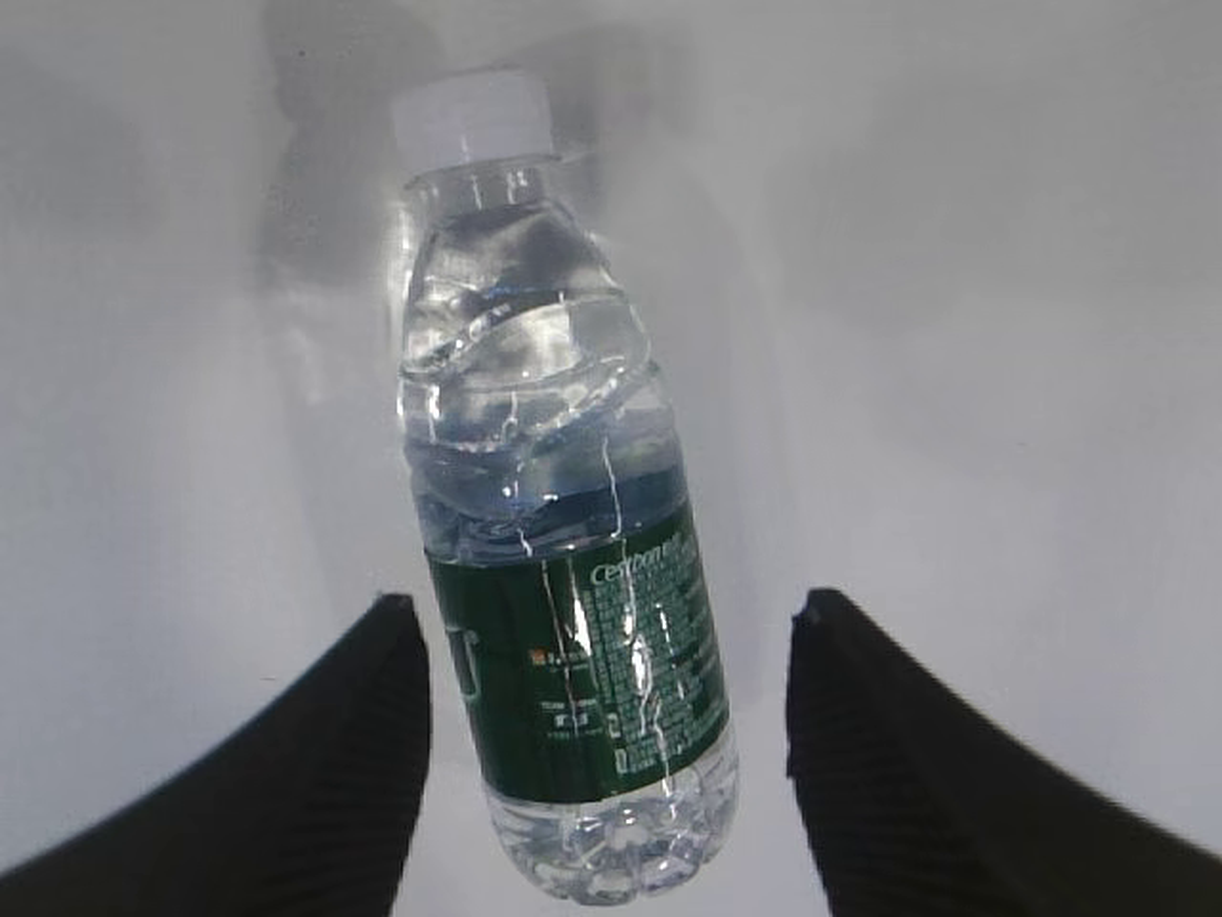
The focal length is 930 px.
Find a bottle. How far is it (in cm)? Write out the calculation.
Pixel: (564, 593)
Edge pixels: (418, 515), (683, 458)
Apparent size = √((683 − 418)² + (515 − 458)²) = 271 px
Real size ≈ 5.8 cm
Depth = focal length × real size / apparent size = 930 × 5.8 / 271 = 19.9 cm
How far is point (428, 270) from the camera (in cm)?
19.3
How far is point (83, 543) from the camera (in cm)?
22.0
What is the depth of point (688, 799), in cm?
20.2
